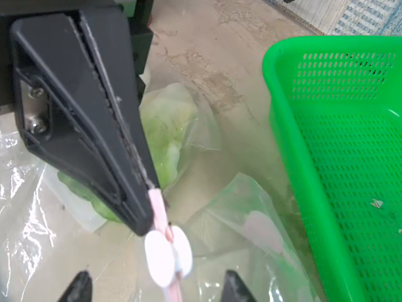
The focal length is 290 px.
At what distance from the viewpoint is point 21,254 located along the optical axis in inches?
11.77

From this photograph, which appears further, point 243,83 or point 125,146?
point 243,83

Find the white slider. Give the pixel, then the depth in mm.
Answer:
(161, 262), 98 mm

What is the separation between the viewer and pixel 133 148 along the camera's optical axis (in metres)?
0.106

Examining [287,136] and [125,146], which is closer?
[125,146]

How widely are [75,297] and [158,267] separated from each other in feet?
0.091

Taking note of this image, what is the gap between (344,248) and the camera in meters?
0.262

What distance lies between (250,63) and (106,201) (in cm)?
45.3

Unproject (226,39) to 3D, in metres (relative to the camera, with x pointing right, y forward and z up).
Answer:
(0.044, 0.555, 0.197)

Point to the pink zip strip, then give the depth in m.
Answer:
[158, 207], 0.104 m

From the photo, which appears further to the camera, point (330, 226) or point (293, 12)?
point (293, 12)

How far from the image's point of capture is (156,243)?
0.100 metres

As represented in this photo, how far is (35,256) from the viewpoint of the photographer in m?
0.301

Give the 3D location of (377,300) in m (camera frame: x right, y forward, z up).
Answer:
(0.172, 0.339, -0.138)

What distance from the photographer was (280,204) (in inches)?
15.09

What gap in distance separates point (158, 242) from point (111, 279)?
24.0cm

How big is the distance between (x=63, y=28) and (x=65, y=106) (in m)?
0.029

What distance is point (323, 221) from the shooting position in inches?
10.79

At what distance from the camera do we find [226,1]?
0.630 metres
